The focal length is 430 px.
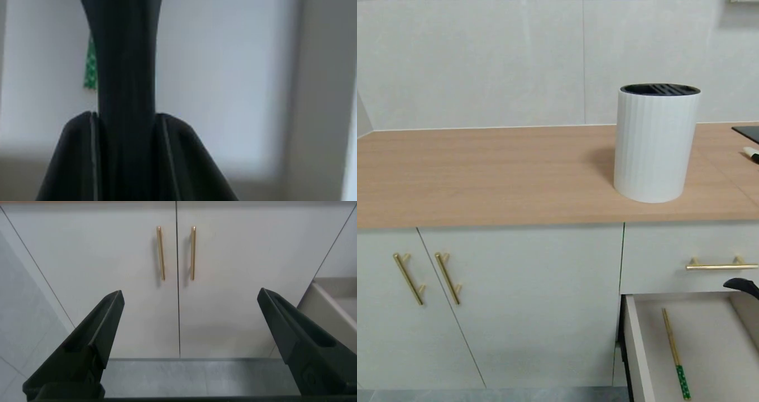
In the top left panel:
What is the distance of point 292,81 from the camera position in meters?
0.455

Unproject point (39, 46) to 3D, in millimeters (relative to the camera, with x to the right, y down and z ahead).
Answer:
(-144, -57, 433)

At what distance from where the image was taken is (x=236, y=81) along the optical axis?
452 millimetres

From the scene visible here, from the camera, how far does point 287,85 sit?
1.491 feet

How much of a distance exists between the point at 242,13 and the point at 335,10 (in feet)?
0.295

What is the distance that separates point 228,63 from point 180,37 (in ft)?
0.181

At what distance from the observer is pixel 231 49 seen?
451mm

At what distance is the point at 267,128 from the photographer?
45.5cm

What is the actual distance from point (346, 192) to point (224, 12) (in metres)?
0.209

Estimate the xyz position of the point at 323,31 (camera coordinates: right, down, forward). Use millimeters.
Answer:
(124, -59, 410)

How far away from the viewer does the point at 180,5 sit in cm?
44.8

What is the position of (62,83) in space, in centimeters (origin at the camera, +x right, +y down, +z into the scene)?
(-12.3, -1.8, 43.9)

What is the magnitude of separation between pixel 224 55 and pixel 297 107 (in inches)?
3.45

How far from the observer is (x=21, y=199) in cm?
44.5

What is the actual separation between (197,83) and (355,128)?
161 millimetres

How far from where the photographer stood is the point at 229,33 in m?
0.451

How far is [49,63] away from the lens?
1.431ft

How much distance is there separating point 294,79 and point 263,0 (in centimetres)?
8.3
